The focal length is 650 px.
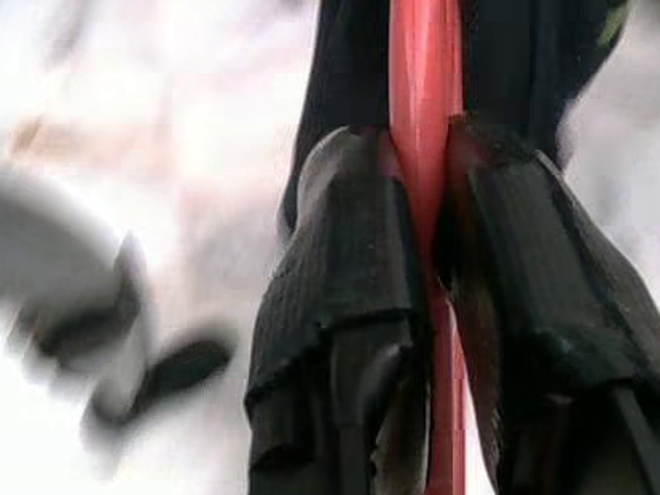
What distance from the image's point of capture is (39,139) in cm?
90.6

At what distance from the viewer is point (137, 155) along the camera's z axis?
874mm

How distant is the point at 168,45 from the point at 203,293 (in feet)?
1.202

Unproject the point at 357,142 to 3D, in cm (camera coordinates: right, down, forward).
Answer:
(0.4, -1.4, 8.7)

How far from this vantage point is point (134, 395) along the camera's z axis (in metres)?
0.681

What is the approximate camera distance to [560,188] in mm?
73

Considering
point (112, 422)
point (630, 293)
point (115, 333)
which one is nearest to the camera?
point (630, 293)

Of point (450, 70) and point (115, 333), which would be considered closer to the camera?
point (450, 70)

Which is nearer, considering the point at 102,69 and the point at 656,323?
the point at 656,323

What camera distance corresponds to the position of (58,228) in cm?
40.7

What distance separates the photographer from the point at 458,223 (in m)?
0.078

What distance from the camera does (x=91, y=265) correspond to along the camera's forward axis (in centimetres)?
43.8

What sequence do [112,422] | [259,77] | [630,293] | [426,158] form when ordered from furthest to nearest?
[259,77]
[112,422]
[426,158]
[630,293]

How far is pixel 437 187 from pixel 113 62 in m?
0.927

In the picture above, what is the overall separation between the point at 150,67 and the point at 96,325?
0.533m

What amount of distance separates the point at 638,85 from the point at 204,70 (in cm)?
59.5

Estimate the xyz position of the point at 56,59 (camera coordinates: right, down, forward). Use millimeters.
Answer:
(-390, -271, 937)

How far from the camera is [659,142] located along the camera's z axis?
809 millimetres

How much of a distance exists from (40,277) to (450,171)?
363 mm

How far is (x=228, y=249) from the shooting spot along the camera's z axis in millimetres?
816

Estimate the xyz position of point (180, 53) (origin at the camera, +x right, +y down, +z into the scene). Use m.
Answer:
(-0.208, -0.274, 0.906)

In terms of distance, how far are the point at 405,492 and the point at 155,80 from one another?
90.0cm

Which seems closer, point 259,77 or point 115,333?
point 115,333
